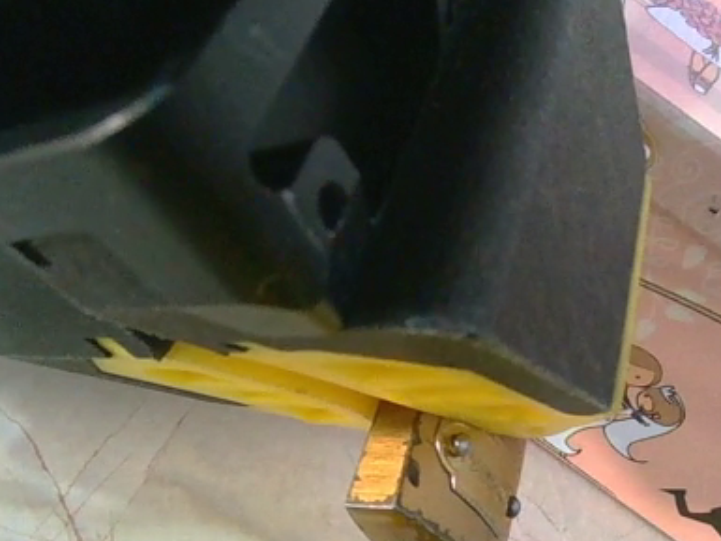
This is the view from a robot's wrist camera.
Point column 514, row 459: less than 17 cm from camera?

yes

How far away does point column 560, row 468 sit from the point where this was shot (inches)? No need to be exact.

It's 7 in away.

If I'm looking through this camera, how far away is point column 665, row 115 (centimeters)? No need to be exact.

Around 13 cm.

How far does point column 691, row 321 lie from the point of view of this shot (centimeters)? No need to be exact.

Point column 691, row 321 sits about 15 cm away.

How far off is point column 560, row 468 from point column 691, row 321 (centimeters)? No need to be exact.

The distance is about 5 cm.

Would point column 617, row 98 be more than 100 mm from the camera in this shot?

no

